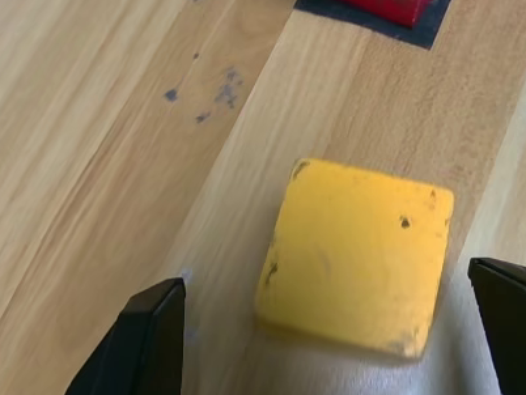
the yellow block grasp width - 1.5 inches
